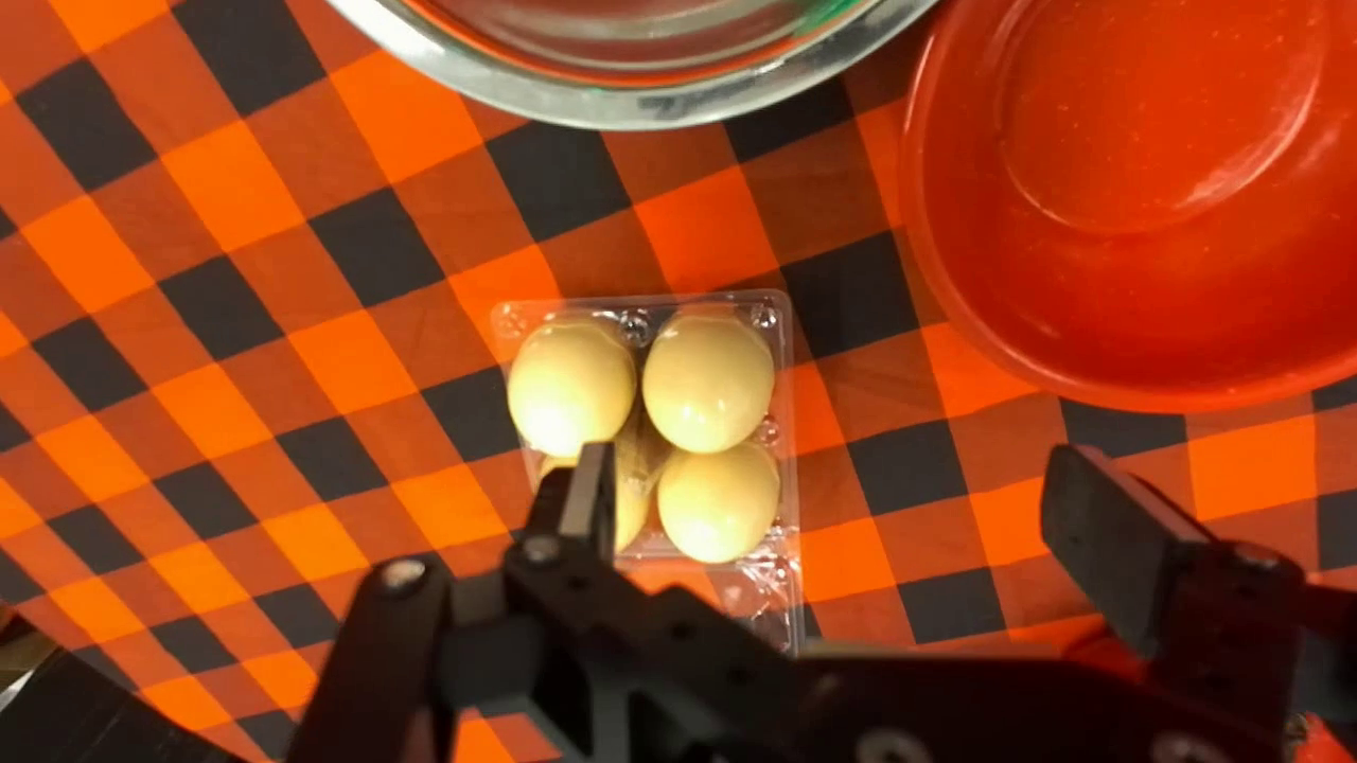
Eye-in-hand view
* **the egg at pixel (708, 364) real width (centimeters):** 4.3
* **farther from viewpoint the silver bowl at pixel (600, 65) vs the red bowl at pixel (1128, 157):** red bowl
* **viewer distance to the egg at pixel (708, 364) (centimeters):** 24.8
